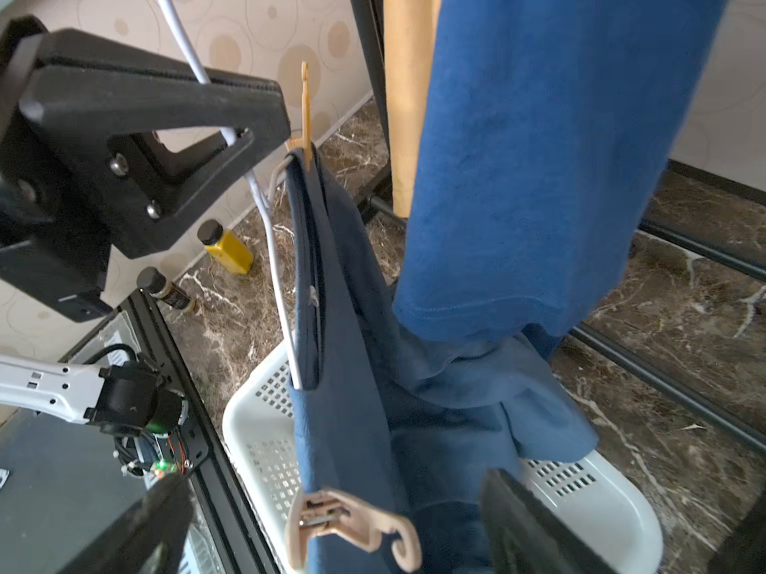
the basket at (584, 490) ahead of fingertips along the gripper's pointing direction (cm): 13
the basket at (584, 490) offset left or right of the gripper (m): 0.22 to the right
